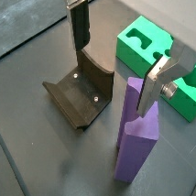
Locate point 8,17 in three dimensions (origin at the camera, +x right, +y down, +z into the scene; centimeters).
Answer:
(-25.4, -17.3, 41.3)

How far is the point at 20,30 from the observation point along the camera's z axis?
42.7 cm

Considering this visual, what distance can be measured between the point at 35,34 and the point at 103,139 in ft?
1.082

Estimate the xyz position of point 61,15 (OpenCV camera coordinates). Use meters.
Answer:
(-0.121, -0.208, 0.481)

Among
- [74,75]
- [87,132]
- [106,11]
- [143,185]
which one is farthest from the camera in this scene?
[106,11]

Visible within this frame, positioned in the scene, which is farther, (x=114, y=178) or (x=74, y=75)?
(x=74, y=75)

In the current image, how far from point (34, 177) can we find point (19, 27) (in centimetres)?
32.8

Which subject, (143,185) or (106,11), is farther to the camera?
(106,11)

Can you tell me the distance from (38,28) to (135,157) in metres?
0.418

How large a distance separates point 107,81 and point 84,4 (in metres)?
0.174

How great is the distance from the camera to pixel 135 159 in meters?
0.181

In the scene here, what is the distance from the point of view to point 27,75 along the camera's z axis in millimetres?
380

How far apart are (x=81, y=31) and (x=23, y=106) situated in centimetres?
25.3

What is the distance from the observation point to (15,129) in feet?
1.028

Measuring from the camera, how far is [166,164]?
275mm

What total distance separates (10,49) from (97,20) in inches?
10.83

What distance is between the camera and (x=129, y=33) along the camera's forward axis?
1.259ft

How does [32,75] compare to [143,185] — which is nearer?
[143,185]

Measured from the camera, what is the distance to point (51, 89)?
320 millimetres

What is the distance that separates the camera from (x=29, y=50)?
1.383 feet

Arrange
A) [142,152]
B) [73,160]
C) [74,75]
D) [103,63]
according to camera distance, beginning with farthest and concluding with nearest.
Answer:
[103,63] → [74,75] → [73,160] → [142,152]

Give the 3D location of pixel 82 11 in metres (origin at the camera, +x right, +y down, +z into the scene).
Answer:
(-0.015, -0.064, 0.141)

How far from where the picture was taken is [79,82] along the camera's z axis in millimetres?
358
